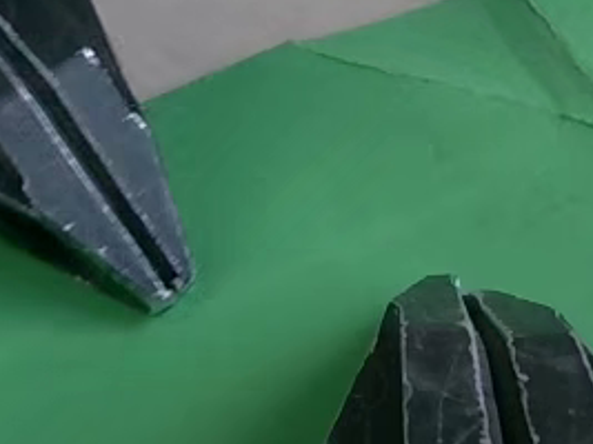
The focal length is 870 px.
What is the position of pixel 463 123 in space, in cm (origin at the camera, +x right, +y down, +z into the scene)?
(2.4, -1.4, 12.5)

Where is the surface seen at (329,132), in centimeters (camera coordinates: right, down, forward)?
(0.5, -1.3, 12.7)

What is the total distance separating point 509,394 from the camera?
0.071m

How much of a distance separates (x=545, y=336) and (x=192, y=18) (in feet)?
0.297

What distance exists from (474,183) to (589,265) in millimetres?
20

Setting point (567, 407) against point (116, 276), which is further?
point (116, 276)

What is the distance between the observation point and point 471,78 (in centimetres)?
12.9

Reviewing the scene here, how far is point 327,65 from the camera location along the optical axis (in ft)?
0.441

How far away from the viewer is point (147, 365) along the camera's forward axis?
0.108 m

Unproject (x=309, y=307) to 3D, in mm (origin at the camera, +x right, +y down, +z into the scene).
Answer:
(2, 11, 111)

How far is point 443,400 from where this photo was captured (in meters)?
0.069

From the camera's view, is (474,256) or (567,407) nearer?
(567,407)

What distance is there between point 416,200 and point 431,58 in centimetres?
2.7

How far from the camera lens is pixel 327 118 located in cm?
12.8

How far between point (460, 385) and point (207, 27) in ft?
0.296

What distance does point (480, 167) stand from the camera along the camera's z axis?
0.394 ft

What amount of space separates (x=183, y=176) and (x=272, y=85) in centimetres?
2.0

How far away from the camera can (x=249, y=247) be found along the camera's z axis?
11.7 cm

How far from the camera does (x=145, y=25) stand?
14.6 cm
